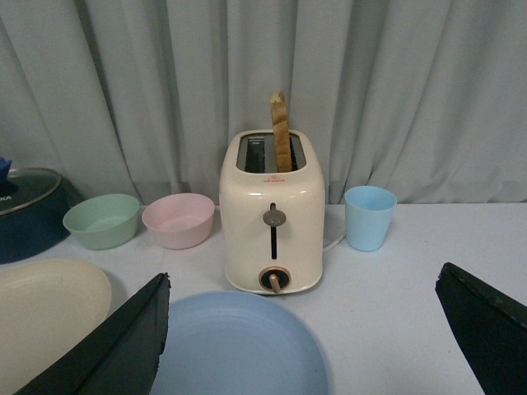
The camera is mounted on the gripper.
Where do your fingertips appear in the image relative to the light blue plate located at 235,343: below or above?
above
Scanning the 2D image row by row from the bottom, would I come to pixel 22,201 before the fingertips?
no
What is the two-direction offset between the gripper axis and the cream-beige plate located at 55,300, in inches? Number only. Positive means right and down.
(-11.2, 10.2)
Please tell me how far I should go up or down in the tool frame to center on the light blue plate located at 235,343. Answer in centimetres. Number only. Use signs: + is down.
25.8
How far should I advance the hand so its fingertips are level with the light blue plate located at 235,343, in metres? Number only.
0.166
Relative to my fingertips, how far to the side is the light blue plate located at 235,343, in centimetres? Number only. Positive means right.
-4.1
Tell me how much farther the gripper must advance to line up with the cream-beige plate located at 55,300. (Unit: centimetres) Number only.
23.0
